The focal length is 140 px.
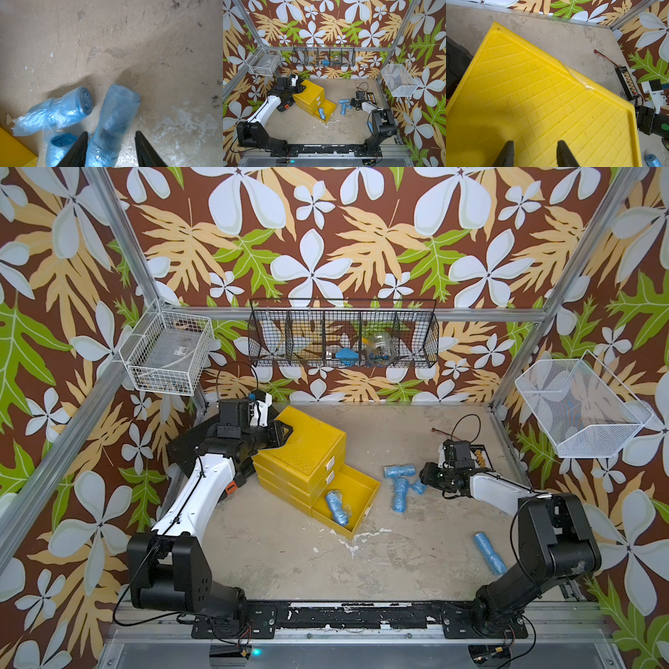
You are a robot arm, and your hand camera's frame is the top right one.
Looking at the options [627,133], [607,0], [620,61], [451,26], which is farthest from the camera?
[620,61]

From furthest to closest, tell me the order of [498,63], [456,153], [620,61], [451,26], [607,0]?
1. [620,61]
2. [607,0]
3. [451,26]
4. [498,63]
5. [456,153]

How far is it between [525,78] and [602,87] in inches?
3.87

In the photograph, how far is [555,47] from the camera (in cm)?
48.9

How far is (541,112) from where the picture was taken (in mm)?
128

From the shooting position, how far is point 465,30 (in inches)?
12.25

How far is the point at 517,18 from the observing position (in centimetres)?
42.5

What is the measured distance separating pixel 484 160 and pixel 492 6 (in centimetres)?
43.2

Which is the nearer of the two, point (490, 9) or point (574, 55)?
point (490, 9)

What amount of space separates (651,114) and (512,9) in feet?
1.666

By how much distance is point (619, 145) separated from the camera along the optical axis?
172 mm

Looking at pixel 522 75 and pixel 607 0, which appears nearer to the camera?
pixel 522 75

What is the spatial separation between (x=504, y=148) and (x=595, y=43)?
0.637m

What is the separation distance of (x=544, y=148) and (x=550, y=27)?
46.1cm

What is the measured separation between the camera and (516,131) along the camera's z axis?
109mm

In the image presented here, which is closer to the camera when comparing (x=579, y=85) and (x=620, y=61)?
(x=579, y=85)

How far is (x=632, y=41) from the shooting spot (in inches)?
32.09

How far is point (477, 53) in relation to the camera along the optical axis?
4.64 inches

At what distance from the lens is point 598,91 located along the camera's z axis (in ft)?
0.590

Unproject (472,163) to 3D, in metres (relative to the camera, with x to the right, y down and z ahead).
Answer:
(-0.054, 0.048, 0.087)

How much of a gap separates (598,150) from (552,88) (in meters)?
0.073

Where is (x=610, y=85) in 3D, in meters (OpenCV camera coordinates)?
(0.208, 0.003, 0.612)

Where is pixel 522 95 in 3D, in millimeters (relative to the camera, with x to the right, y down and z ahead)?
(-33, 9, 125)
